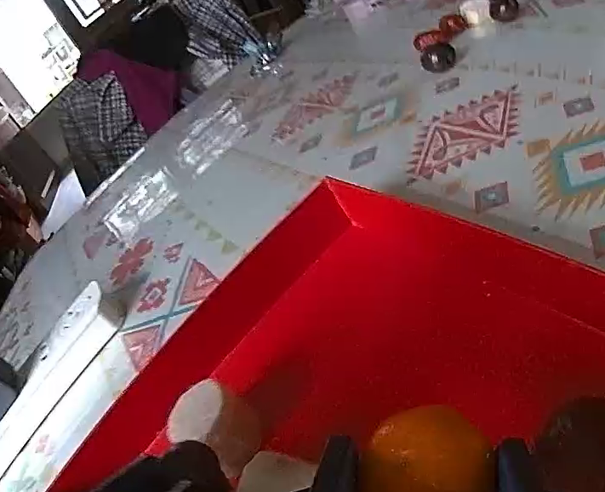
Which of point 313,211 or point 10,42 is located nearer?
point 313,211

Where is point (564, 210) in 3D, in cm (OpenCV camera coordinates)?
(11.9, -1.9, 21.9)

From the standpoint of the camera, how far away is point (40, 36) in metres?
4.189

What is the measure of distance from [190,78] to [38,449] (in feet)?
2.838

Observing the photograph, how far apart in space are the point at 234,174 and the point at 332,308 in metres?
0.220

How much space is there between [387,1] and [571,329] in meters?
0.562

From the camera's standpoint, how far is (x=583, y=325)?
16.9 centimetres

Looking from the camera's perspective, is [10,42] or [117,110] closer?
[117,110]

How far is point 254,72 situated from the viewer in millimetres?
642

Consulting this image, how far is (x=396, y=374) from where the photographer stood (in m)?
0.204

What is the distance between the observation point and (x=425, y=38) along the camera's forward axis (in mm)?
411

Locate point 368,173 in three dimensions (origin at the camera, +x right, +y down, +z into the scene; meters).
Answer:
(0.040, -0.046, 0.328)

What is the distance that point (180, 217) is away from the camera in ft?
1.448

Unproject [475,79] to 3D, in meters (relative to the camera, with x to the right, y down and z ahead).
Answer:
(0.118, -0.123, 0.349)

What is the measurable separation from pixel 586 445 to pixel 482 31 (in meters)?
0.381

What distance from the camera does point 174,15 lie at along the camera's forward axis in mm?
1025

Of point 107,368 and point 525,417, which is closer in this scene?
point 525,417

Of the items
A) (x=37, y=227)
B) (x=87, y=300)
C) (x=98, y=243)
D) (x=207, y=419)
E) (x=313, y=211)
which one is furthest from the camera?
(x=37, y=227)

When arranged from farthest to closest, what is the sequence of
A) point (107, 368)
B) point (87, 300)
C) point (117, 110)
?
point (117, 110), point (87, 300), point (107, 368)

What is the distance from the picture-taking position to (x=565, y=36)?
0.336 m

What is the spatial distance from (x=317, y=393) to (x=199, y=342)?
7.4 centimetres

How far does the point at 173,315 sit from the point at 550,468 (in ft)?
0.868

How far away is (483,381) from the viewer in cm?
17.8
